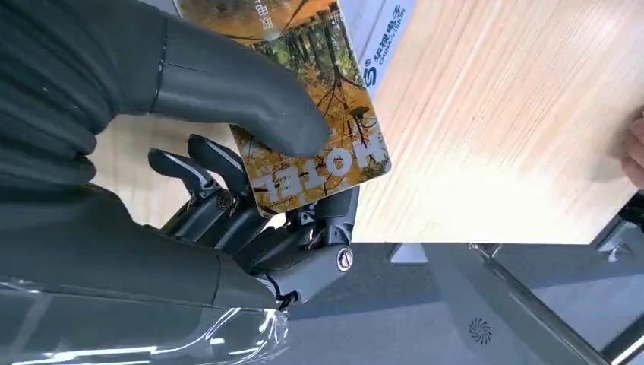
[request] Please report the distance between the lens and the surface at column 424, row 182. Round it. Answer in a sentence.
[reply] The range from the camera to the surface at column 424, row 182 is 23 centimetres.
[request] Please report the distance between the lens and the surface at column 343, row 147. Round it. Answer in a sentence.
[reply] The range from the camera to the surface at column 343, row 147 is 12 centimetres.
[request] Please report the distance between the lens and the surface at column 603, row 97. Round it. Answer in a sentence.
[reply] The range from the camera to the surface at column 603, row 97 is 28 centimetres.
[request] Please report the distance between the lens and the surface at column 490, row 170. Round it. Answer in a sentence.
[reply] The range from the camera to the surface at column 490, row 170 is 26 centimetres.
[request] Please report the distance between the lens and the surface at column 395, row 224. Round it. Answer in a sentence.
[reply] The range from the camera to the surface at column 395, row 224 is 25 centimetres.
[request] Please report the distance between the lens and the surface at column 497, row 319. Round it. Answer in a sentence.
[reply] The range from the camera to the surface at column 497, row 319 is 119 centimetres.
